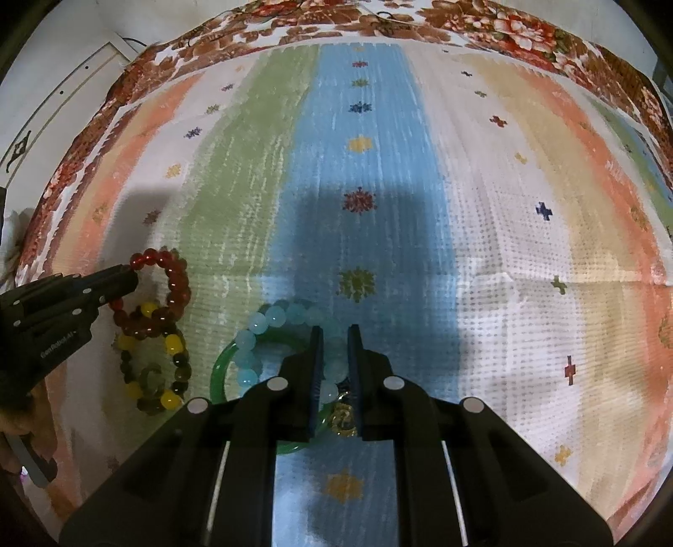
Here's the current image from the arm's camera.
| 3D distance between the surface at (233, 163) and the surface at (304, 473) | 23.8 cm. |
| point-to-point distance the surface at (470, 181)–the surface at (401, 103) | 11.3 cm. |
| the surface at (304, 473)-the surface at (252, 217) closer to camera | The surface at (304, 473). |
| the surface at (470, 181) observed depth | 16.3 cm. |
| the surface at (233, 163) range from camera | 20.3 cm. |
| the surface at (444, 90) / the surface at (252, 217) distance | 24.6 cm. |
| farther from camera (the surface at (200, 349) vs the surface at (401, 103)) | The surface at (401, 103). |
